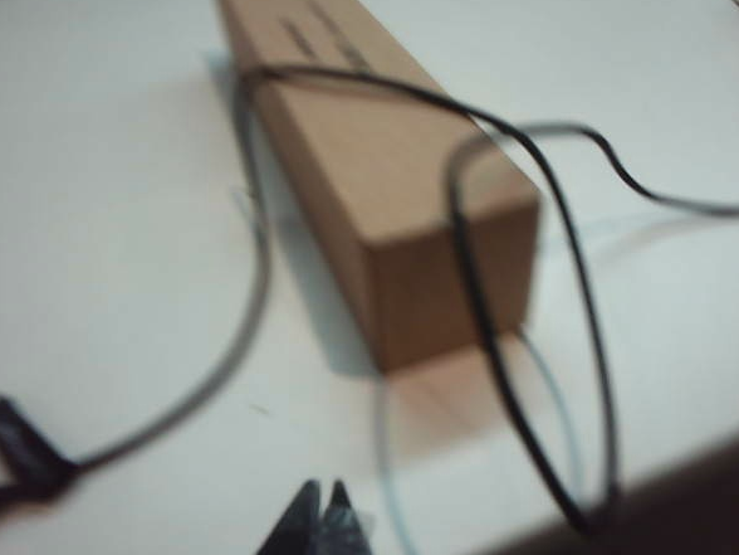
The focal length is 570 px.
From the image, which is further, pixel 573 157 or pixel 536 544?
pixel 573 157

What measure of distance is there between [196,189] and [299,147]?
0.333 ft

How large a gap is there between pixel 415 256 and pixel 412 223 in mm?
11

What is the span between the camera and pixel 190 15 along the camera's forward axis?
1.548ft

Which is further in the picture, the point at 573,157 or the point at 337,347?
the point at 573,157

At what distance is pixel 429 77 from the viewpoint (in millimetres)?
244

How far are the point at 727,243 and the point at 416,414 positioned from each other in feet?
0.568

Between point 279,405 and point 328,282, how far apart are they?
65mm

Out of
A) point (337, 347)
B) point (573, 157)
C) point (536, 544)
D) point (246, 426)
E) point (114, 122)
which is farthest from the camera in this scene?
point (114, 122)

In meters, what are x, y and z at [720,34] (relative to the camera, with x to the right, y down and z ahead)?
(0.258, -0.178, 0.414)

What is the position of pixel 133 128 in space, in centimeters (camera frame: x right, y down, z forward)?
(-14.5, -9.1, 35.5)

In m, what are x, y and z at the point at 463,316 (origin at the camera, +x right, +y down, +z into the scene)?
(0.035, 0.015, 0.214)

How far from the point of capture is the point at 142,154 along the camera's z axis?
33.6 cm

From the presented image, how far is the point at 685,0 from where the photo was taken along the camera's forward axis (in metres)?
0.458

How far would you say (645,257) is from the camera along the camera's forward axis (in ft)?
0.857

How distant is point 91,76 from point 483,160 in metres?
0.326

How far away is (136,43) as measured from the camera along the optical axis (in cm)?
43.8

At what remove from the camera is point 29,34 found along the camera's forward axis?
1.502 feet

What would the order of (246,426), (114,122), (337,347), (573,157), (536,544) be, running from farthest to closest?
1. (114,122)
2. (573,157)
3. (337,347)
4. (246,426)
5. (536,544)

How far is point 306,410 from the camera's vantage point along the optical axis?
0.214 meters

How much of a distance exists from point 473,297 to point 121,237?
0.711ft

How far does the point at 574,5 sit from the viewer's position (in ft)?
1.507

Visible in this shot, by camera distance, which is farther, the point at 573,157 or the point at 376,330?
the point at 573,157
